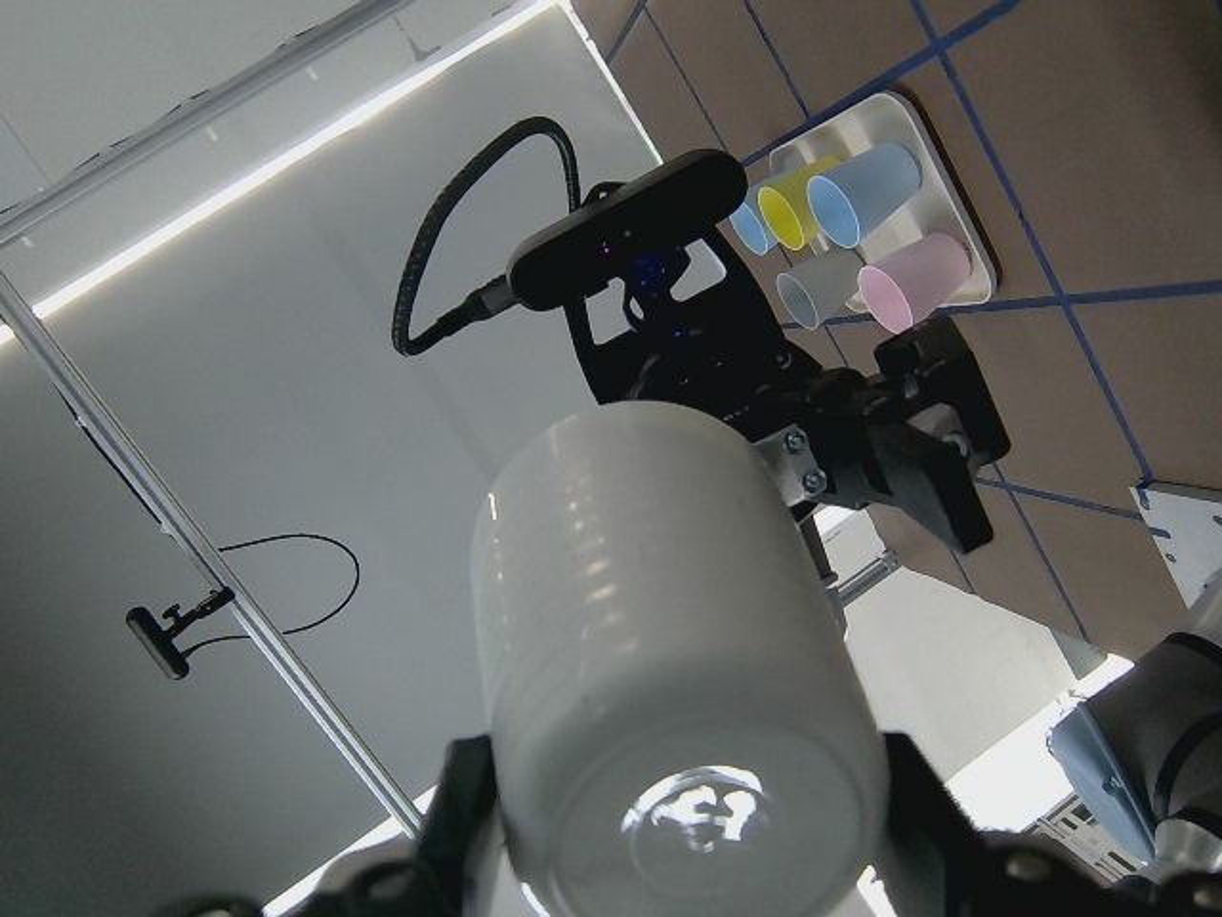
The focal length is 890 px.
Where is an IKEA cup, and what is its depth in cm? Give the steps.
Position in the image: (854, 195)
Edge pixels: (842, 163), (887, 215)
Apparent size = √((887 - 842)² + (215 - 163)²) = 69 px
Actual size ≈ 6.4 cm
Depth = focal length · actual size / apparent size = 890 · 6.4 / 69 = 82.6 cm
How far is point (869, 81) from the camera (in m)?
0.820
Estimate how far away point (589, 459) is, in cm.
15.9
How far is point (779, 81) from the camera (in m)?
0.957
